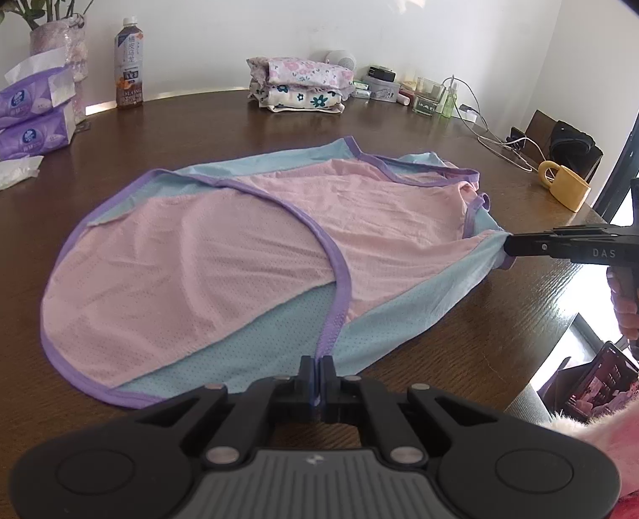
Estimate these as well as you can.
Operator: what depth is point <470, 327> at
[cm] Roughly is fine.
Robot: 23 cm
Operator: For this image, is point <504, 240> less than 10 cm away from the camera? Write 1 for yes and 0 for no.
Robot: 0
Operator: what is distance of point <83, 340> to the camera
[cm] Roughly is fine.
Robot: 16 cm
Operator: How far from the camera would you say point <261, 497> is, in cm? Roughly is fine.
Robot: 4 cm
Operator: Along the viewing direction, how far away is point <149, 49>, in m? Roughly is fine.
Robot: 0.50 m
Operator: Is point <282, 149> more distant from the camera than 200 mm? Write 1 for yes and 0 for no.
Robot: 1
